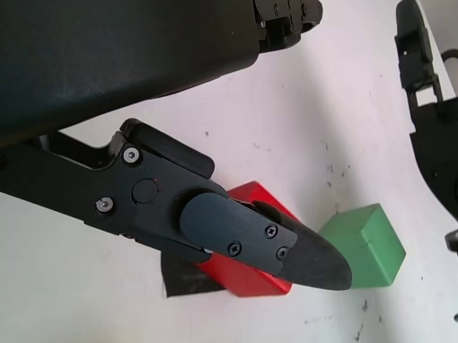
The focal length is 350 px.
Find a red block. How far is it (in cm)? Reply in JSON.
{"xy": [242, 279], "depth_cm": 20.5}
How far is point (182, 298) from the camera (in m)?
0.206
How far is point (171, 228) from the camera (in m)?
0.088
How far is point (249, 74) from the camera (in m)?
0.320
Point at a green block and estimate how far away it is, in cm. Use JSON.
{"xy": [361, 233], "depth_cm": 26.0}
